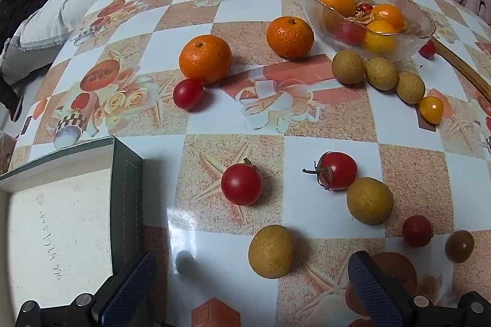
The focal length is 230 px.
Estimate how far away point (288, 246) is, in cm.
10.5
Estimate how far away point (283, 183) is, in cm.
13.5
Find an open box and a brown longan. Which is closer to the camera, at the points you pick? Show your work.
Open box: pixel (61, 220), depth ≈ 13.5 cm
Brown longan: pixel (272, 251), depth ≈ 10.3 cm
Compare the depths: 10.3 < 13.5
Closer to the camera: brown longan
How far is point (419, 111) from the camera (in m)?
0.139
